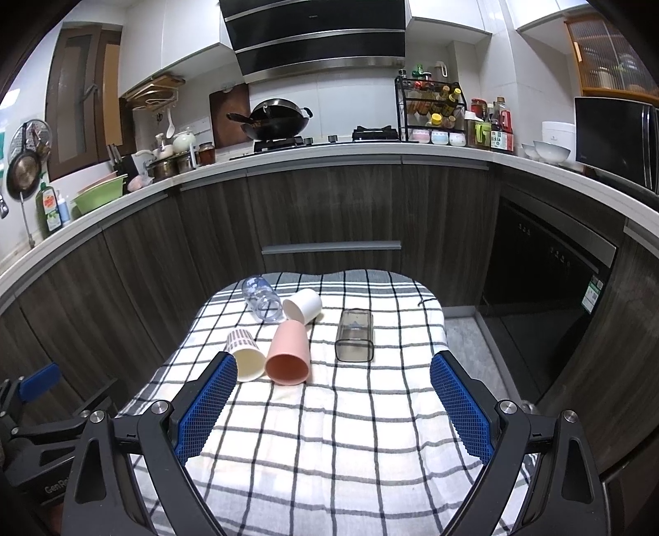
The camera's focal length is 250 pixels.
Prompt: If a vertical line is drawn on the image halfway between the pink cup at pixel [287, 361] and the dishwasher, is the dishwasher to its left or right?
Response: right

Prompt: With x increasing to the right across the image, is the x-coordinate of the dishwasher less than that of the white cup at pixel [303, 306]?
Response: no

